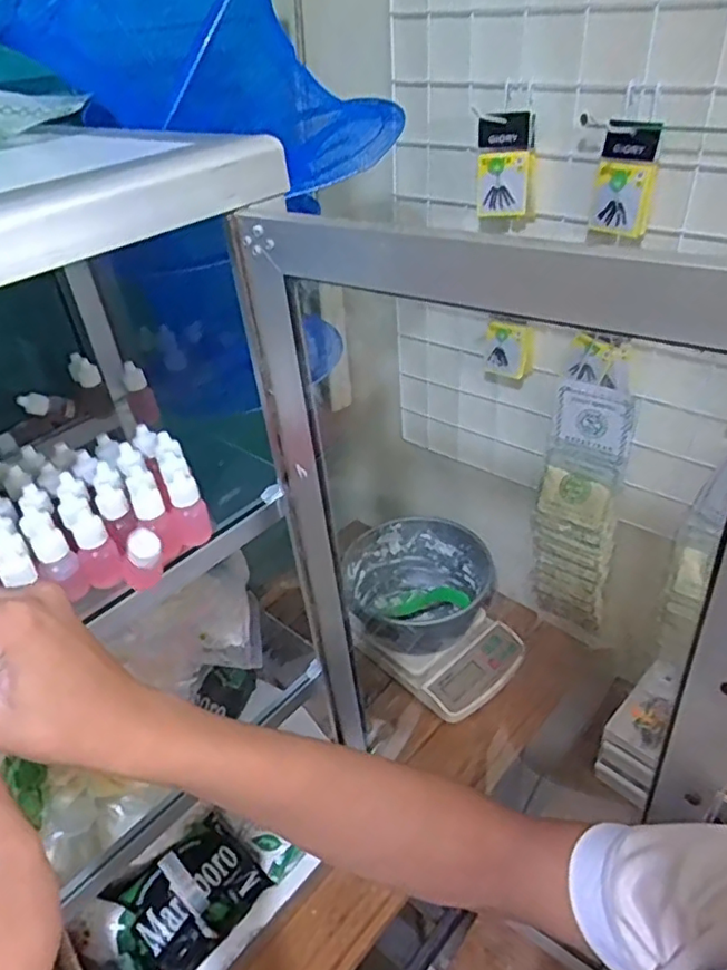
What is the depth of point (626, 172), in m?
0.600
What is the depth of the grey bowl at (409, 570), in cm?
90.1
